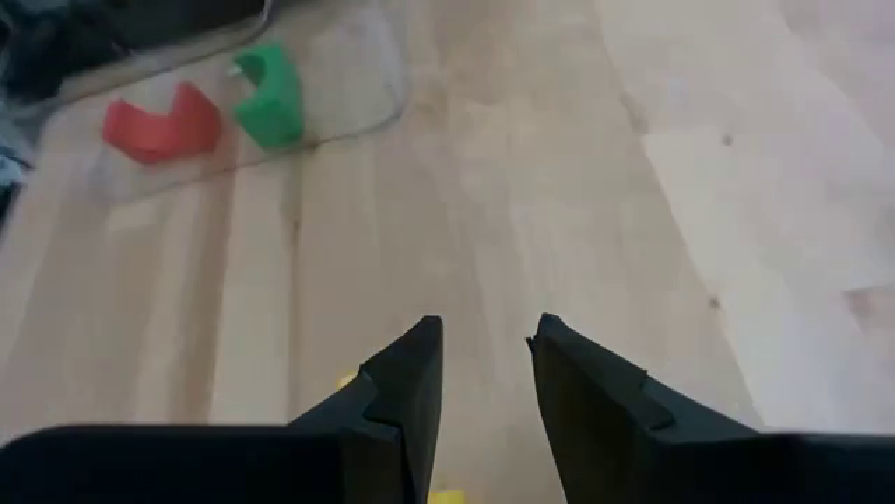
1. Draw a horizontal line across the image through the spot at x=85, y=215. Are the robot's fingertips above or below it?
The robot's fingertips appear below the spot at x=85, y=215 in the image.
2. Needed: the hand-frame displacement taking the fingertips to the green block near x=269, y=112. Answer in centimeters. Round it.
12 centimetres to the left, 4 centimetres up and 18 centimetres forward.
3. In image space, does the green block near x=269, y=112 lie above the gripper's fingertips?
Yes.
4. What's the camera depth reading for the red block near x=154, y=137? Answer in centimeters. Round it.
It's roughly 30 centimetres from the lens.
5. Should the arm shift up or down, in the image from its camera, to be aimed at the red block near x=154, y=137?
The gripper should go up.
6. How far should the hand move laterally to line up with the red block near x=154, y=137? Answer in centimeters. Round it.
Best guess: 21 centimetres to the left.
